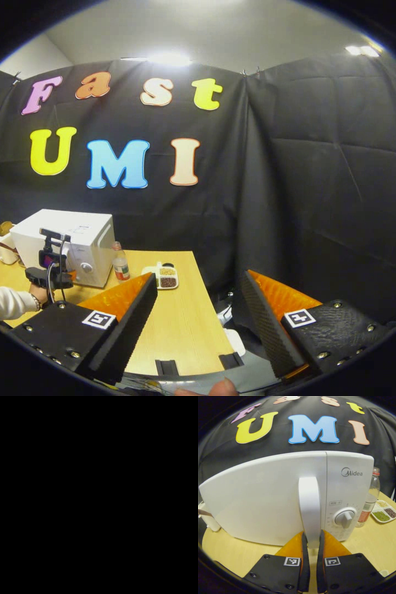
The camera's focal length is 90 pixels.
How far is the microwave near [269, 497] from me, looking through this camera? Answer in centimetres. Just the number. 11.9
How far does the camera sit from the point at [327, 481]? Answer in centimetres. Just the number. 10.1
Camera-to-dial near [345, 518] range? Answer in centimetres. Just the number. 12.0
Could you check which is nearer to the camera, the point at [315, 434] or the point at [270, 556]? point at [270, 556]
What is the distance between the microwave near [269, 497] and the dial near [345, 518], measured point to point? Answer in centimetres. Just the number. 12.2
